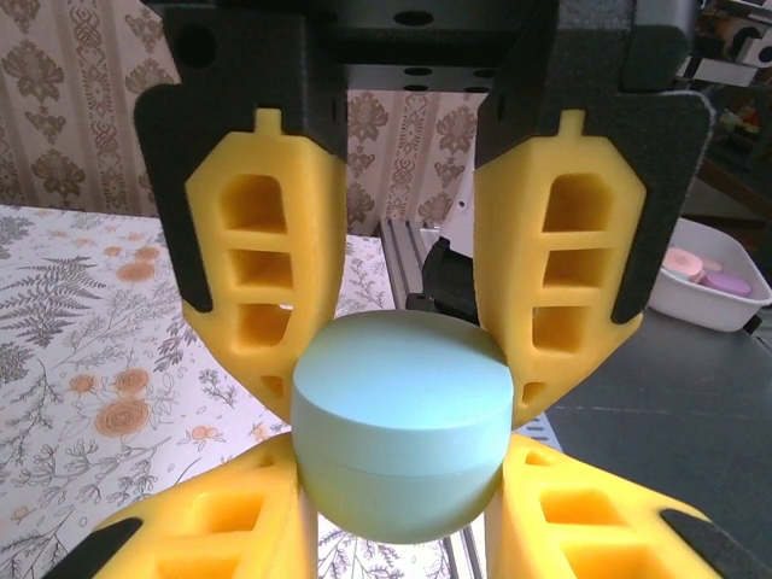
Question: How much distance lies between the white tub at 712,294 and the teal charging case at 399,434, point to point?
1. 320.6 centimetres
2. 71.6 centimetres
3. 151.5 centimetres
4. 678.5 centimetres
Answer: 2

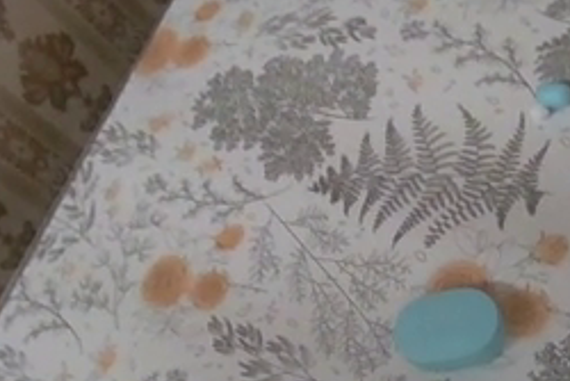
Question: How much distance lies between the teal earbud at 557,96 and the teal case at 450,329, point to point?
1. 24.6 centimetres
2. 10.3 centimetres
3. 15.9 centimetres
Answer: 3

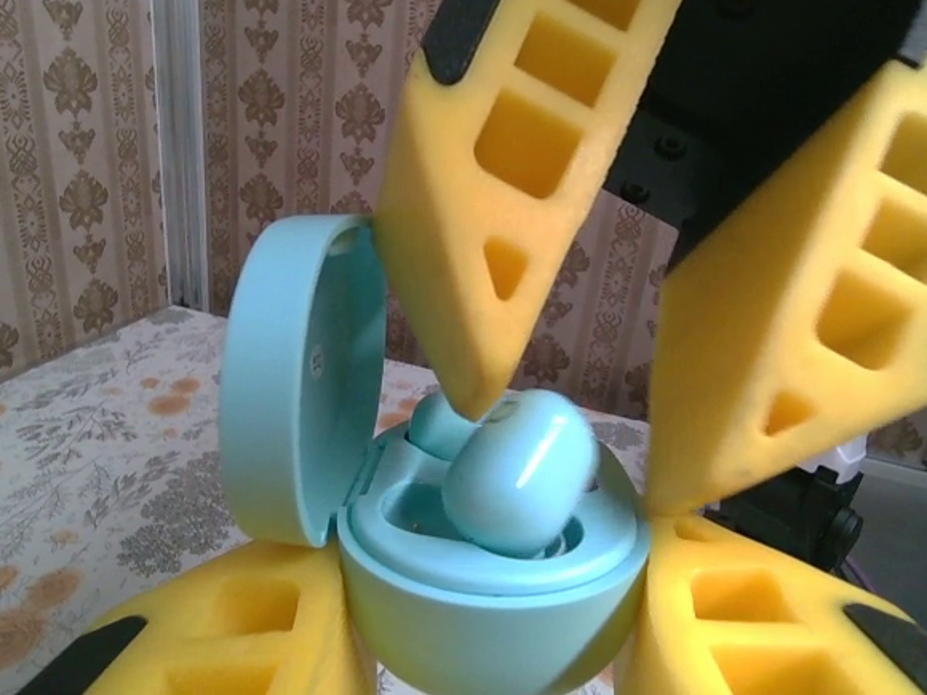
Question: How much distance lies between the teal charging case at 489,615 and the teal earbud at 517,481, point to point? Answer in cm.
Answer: 1.4 centimetres

